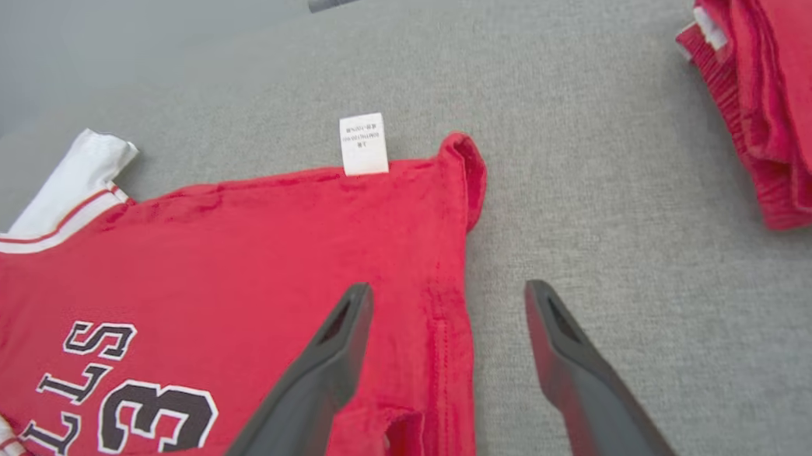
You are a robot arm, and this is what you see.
Q: Please check if the white label seen at <362, 128>'s width goes beyond 40 mm. Answer yes or no.
A: no
Q: Estimate how far from the lens the white label seen at <362, 128> is.
A: 225 mm
Q: How far is it from the garment seen at <811, 56> over to the white label seen at <362, 128>?
A: 204 mm
